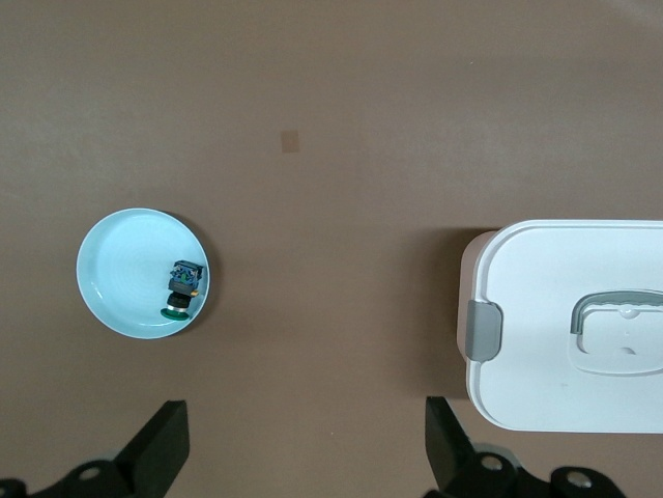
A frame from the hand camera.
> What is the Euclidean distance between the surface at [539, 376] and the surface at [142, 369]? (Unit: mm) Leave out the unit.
536
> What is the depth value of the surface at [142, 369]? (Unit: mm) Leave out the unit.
594
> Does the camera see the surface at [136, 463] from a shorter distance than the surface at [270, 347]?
yep
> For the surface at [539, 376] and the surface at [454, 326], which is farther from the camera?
surface at [454, 326]
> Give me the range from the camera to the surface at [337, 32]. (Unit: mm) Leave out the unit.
529
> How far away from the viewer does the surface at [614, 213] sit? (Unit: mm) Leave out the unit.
563
